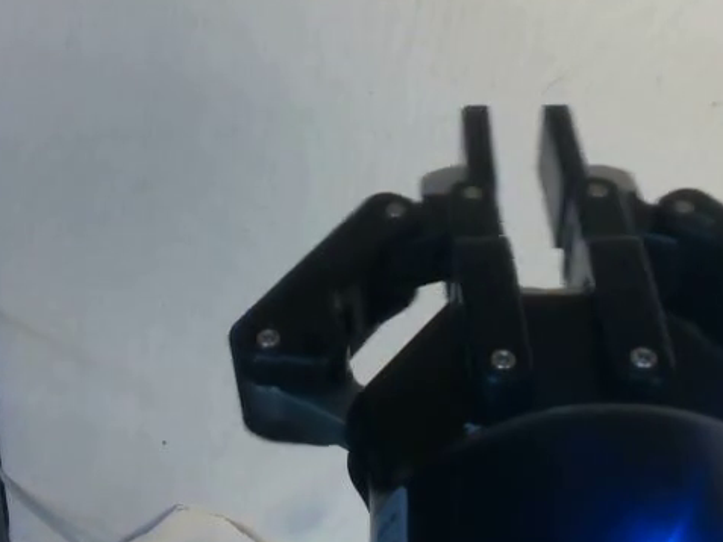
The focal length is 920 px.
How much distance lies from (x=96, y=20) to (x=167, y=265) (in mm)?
159

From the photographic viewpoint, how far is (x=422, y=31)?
1.489 ft

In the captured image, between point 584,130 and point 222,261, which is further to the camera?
point 222,261

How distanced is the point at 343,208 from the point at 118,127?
12.9 centimetres

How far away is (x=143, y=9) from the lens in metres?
0.458

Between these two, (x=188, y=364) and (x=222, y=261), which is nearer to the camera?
(x=222, y=261)

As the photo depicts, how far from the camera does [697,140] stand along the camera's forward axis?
48.5 centimetres

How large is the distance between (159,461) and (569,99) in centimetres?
41.2

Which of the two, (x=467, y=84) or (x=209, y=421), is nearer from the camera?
(x=467, y=84)

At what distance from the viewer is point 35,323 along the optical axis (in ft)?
1.992

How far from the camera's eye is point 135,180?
20.71 inches

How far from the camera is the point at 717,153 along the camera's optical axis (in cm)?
48.9

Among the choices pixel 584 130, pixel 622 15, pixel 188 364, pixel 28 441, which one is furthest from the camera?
pixel 28 441

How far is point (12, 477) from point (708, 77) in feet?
1.888

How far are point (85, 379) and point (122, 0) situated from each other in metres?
0.287

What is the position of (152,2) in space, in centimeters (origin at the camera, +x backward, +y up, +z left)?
(-45.5, 13.1, 10.1)

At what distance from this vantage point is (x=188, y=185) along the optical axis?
0.525 m

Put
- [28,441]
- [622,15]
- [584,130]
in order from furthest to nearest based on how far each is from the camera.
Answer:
[28,441]
[584,130]
[622,15]

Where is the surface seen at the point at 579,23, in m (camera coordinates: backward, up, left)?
(-0.446, 0.119, -0.105)

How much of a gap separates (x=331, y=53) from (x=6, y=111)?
17.9 cm

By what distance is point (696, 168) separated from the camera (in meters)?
0.496

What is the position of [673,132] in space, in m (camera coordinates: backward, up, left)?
(-0.482, 0.072, -0.163)

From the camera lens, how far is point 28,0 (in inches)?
18.10
